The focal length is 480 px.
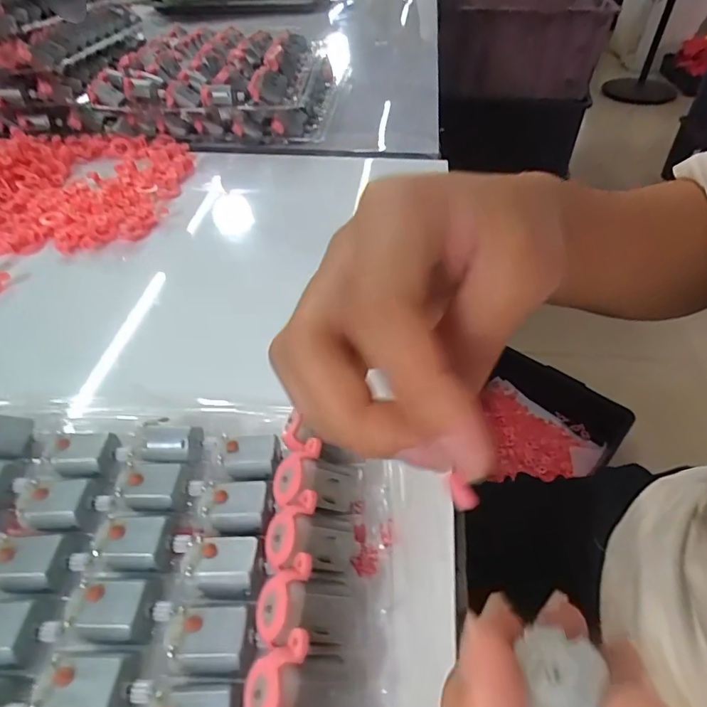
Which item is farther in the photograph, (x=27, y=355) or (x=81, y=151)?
(x=81, y=151)

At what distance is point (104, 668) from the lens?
144 mm

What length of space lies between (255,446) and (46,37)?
45.5cm

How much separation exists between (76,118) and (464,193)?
45.5 cm

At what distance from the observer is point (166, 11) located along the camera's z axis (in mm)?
884

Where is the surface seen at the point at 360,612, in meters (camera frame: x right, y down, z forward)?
(0.003, 0.090, 0.166)

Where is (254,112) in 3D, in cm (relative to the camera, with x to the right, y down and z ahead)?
(-8.8, -21.6, 43.0)

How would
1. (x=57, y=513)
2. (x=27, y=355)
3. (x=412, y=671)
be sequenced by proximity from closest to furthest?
(x=412, y=671) → (x=57, y=513) → (x=27, y=355)

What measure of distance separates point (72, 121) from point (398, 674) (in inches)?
20.42

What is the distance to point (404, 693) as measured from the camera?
0.15 m

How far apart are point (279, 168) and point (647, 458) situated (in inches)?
40.71

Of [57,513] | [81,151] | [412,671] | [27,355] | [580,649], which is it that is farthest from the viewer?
[81,151]

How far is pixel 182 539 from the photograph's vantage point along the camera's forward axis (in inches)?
6.97

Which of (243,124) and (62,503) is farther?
(243,124)

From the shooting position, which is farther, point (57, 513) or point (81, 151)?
point (81, 151)

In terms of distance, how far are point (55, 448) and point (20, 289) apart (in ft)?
0.54

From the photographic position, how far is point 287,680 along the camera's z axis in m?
0.13

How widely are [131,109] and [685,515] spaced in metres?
0.54

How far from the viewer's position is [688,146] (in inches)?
77.17

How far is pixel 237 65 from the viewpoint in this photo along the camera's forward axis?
45.0 cm

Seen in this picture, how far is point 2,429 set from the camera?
0.20 metres

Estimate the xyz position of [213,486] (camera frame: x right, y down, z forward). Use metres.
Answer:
(-0.054, 0.052, 0.186)

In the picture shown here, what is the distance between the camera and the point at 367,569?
0.582 ft
